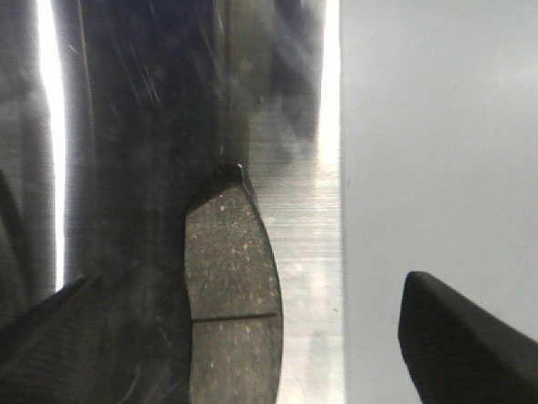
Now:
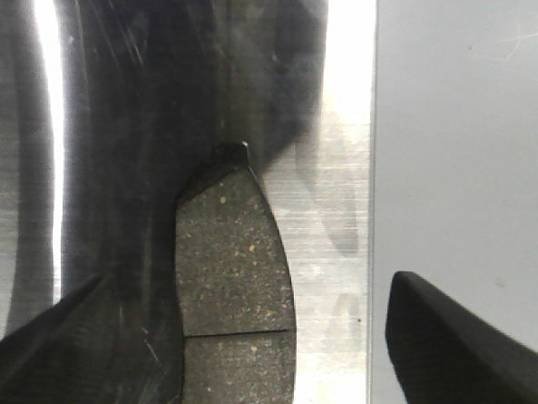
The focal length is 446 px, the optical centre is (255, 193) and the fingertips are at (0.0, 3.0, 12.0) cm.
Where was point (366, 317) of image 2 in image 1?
[341, 307]
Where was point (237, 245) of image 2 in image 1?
[233, 244]
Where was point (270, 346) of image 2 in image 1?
[261, 327]
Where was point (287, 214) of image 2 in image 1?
[273, 222]
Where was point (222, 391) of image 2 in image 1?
[223, 367]
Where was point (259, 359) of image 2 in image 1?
[252, 338]
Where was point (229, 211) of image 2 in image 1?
[227, 217]
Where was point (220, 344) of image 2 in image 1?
[220, 326]
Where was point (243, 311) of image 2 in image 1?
[239, 298]
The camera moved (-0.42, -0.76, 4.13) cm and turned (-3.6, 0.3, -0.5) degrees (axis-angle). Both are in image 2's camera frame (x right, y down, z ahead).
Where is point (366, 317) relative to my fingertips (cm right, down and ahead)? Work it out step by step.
In image 1: (341, 307)
Lens distortion: small
Without the rotation = (341, 307) rotated by (3.6, -0.3, 0.5) degrees = (337, 278)
Parallax in y = 278 − 317 = -39 px
Pixels from centre = 278 − 193 = 85 px
Depth = (focal length × move down − pixels from centre × move ahead) / parallax = (446 × (-0.76) − 85 × 4.13) / (-39) = (-338.96 − 351.05) / (-39) = -690.01 / (-39) = 17.7 cm
Right of the camera = (x − centre x) × depth / focal length = (366 − 255) × 17.7 / 446 = 4.4 cm
Down from the camera = (y − centre y) × depth / focal length = (317 − 193) × 17.7 / 446 = 4.9 cm
From the fingertips = (right, down, depth) − fingertips = (4.4, 4.9, 17.7) − (0.0, 3.0, 12.0) = (4.4, 1.9, 5.7) cm
Between the fingers? no
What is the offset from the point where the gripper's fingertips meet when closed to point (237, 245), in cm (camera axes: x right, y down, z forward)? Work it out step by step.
In image 1: (233, 244)
Lens distortion: small
Without the rotation = (233, 244) rotated by (3.6, -0.3, 0.5) degrees = (230, 216)
Parallax in y = 216 − 245 = -29 px
Pixels from centre = 216 − 193 = 23 px
Depth = (focal length × move down − pixels from centre × move ahead) / parallax = (446 × (-0.76) − 23 × 4.13) / (-29) = (-338.96 − 94.99) / (-29) = -433.95 / (-29) = 15.0 cm
Right of the camera = (x − centre x) × depth / focal length = (237 − 255) × 15.0 / 446 = -0.6 cm
Down from the camera = (y − centre y) × depth / focal length = (245 − 193) × 15.0 / 446 = 1.7 cm
From the fingertips = (right, down, depth) − fingertips = (-0.6, 1.7, 15.0) − (0.0, 3.0, 12.0) = (-0.6, -1.3, 3.0) cm
Between the fingers? no
